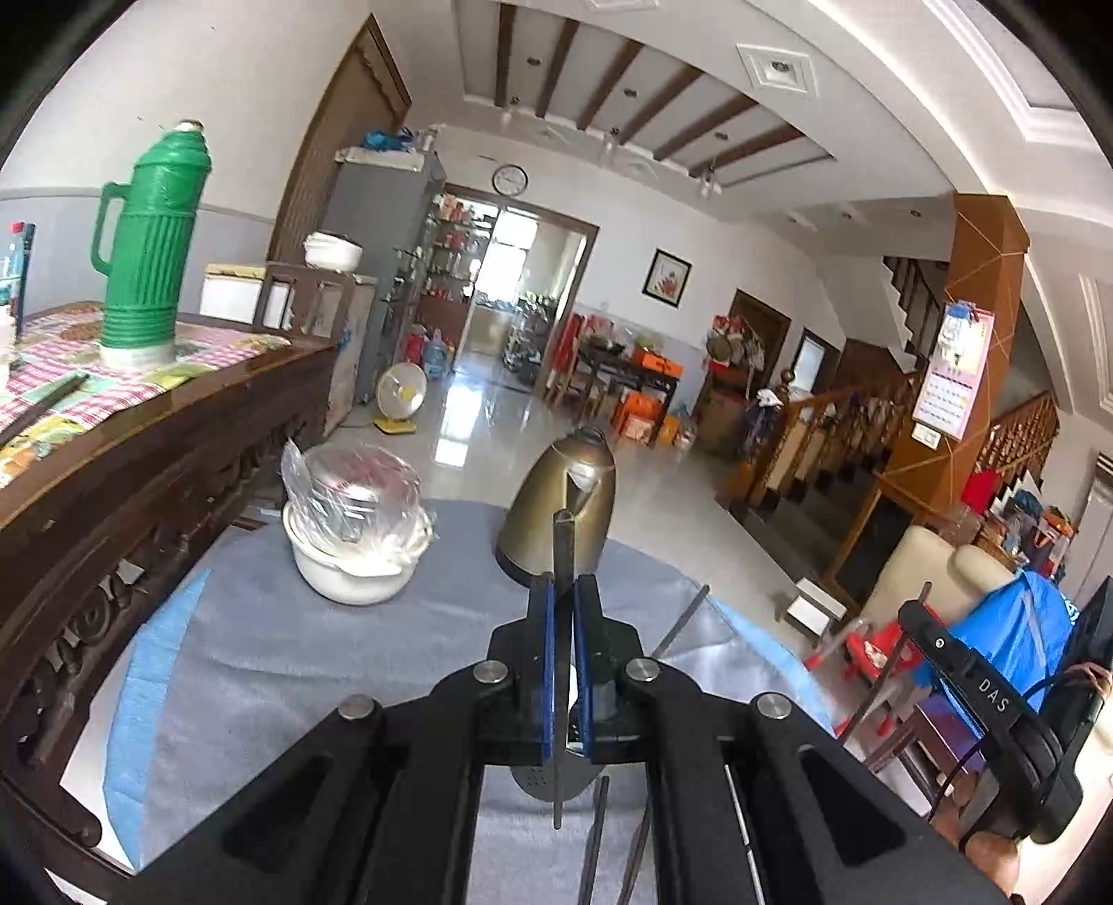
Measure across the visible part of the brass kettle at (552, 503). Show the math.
Real span ≈ 13.1 cm
Endpoints: (518, 491), (609, 525)
Apparent span = √((609 - 518)² + (525 - 491)²) = 97 px
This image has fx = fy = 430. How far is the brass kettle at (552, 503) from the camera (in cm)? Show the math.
Distance = focal length × real span / apparent span = 430 × 13.1 / 97 = 58.1 cm
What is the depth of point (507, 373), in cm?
481.6
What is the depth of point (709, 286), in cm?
435.9
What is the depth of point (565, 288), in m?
4.294
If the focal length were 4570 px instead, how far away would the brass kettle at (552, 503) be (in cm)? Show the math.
Distance = focal length × real span / apparent span = 4570 × 13.1 / 97 = 617.2 cm
